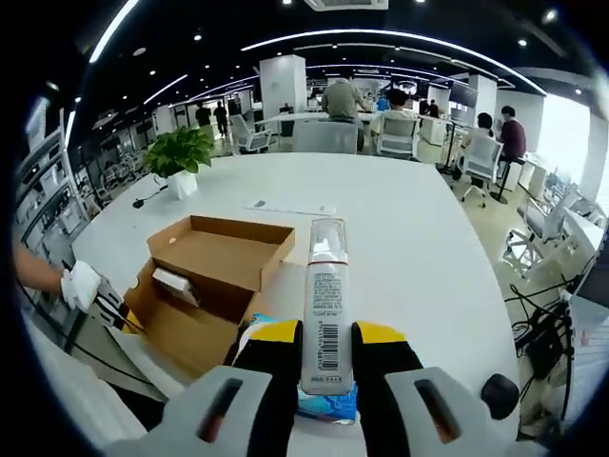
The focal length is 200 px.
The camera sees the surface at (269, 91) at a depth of 438.1 cm.
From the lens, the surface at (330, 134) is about 123.6 cm away.
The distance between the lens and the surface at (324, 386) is 7.7 cm.
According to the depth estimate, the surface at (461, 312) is 30.2 cm from the camera.
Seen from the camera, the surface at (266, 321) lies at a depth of 21.2 cm.
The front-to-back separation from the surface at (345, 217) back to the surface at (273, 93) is 383.6 cm.
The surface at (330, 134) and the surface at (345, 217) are 91.1 cm apart.
